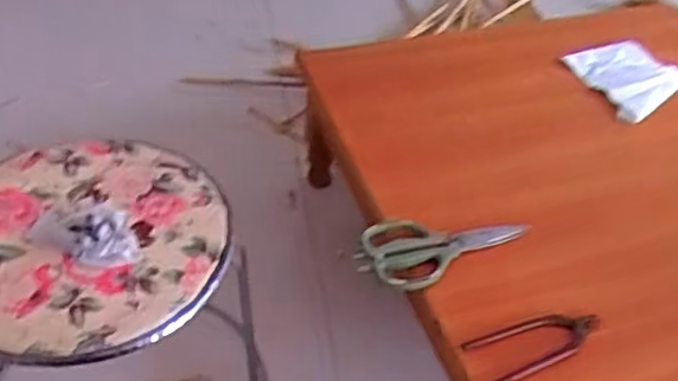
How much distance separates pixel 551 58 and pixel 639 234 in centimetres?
36.5

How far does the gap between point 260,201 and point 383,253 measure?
437mm

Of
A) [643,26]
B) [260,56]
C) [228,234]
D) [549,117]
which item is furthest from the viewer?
[260,56]

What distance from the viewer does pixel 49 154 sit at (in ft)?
2.487

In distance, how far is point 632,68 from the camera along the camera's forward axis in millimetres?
1097

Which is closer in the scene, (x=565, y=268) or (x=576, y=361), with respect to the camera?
(x=576, y=361)

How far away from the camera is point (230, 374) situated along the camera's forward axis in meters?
0.919

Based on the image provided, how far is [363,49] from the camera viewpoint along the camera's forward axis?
43.58 inches

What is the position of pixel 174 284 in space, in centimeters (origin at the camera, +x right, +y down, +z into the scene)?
(-15.0, 8.6, 64.7)

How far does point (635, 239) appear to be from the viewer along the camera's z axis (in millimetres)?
833

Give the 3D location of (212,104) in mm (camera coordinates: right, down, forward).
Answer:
(-247, -167, 1402)

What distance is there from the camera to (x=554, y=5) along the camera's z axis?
1.928 m

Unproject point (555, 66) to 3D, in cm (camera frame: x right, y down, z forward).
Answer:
(32.9, -18.8, 108.7)

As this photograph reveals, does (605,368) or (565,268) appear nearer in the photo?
(605,368)

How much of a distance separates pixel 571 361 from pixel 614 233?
20.2cm

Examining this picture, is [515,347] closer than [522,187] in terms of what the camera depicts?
Yes

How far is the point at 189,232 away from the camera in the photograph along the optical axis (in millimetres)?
692

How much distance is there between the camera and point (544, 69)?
1.083 m

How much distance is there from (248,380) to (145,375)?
0.140m

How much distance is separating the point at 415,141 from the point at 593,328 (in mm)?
391

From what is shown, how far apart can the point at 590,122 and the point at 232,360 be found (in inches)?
23.76

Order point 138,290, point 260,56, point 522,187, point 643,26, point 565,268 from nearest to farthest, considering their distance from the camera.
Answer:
point 138,290, point 565,268, point 522,187, point 643,26, point 260,56

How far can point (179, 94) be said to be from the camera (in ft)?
4.650
